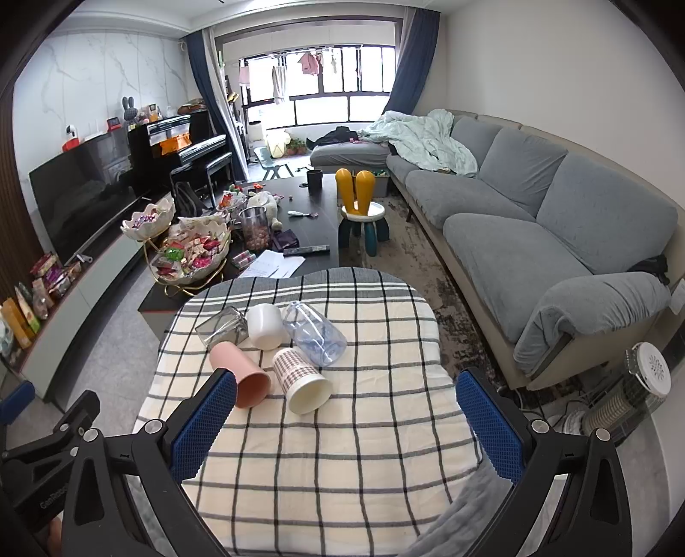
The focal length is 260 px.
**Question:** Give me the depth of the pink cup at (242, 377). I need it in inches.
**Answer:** Estimated at 13.8 in.

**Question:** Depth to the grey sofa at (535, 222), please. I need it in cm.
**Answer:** Approximately 115.3 cm.

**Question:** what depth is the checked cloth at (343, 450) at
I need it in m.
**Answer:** I'd estimate 0.336 m.

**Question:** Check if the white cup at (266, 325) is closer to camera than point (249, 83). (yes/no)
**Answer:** yes

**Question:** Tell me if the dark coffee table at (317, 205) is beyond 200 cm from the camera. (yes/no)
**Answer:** no

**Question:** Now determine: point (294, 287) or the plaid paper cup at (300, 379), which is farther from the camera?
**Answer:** point (294, 287)

